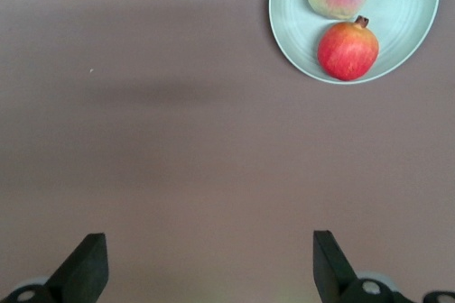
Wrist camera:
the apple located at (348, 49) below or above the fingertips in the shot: above
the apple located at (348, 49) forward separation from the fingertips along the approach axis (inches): 12
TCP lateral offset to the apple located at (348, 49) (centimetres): right 16
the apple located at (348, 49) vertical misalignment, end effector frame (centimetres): up 10
